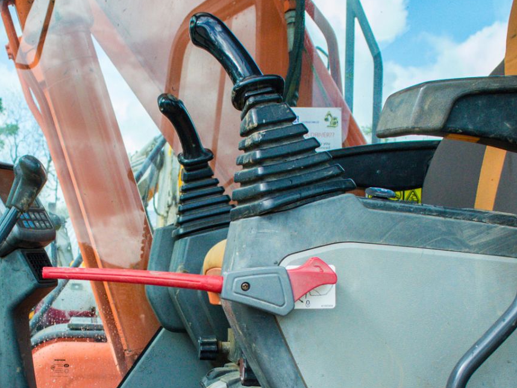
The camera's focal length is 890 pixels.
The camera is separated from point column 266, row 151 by 118.3 centimetres.
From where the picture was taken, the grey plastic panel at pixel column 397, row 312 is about 113.8 centimetres away.
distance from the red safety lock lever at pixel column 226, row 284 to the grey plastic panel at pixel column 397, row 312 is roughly 22.2 centimetres
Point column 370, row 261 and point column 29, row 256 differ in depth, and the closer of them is point column 370, row 261.
